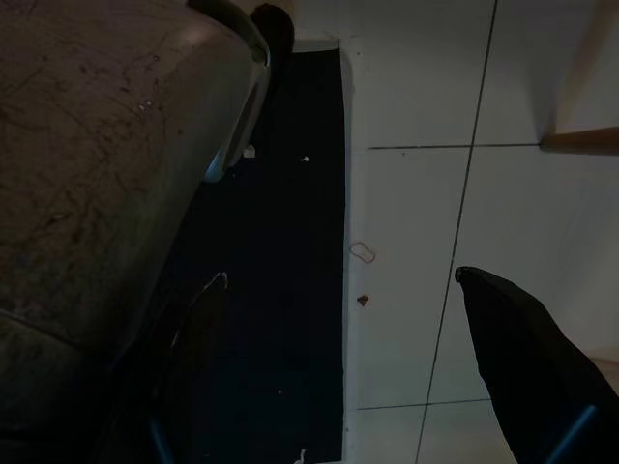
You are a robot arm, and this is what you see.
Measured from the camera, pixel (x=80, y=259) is 7.4cm away.
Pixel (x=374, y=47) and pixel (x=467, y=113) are 16.8cm apart.
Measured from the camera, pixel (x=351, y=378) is 75.3cm away.
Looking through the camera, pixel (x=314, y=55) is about 52.8cm away.
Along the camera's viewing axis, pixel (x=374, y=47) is 54.2cm out.
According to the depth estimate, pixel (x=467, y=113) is 58.0cm from the camera.
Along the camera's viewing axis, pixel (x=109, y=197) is 8.1cm out.
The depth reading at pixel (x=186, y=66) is 10.9cm.
